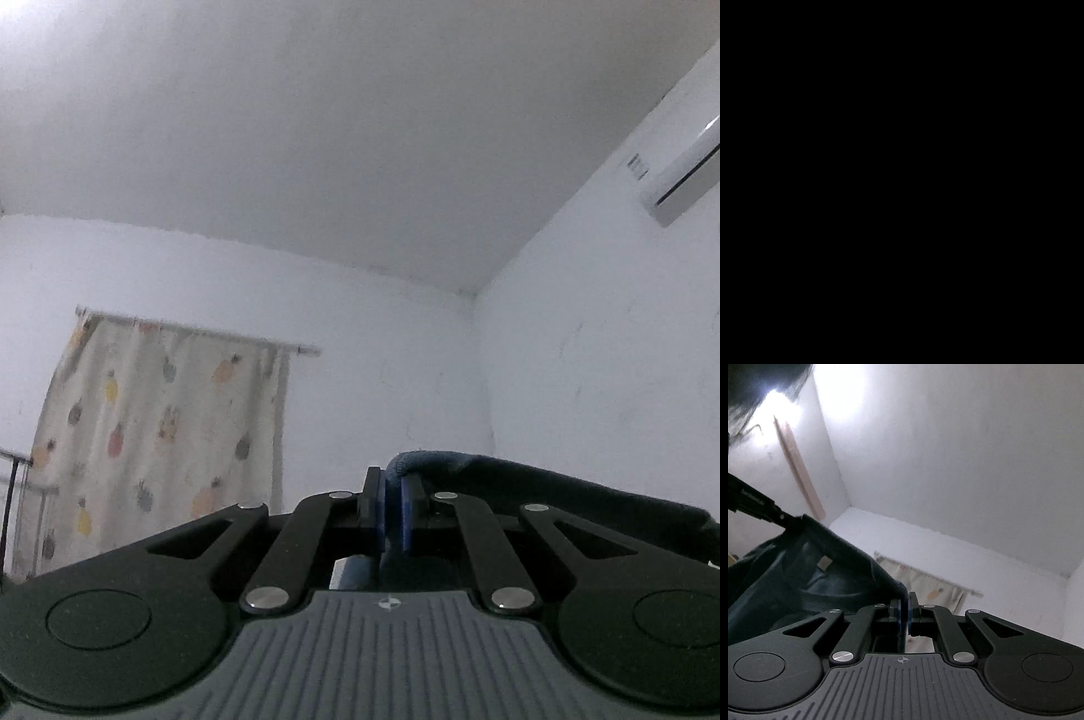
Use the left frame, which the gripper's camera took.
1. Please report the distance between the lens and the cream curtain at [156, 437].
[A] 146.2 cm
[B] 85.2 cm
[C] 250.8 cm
[A] 146.2 cm
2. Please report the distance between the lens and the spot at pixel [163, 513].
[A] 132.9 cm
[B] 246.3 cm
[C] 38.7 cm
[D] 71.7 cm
[A] 132.9 cm
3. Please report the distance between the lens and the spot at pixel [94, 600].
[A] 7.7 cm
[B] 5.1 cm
[B] 5.1 cm
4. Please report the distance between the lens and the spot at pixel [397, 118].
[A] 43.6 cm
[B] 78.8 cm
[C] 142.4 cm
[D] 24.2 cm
[C] 142.4 cm
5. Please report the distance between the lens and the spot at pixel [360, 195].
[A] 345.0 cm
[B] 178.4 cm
[B] 178.4 cm
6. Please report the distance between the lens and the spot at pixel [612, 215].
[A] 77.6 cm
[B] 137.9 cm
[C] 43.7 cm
[B] 137.9 cm
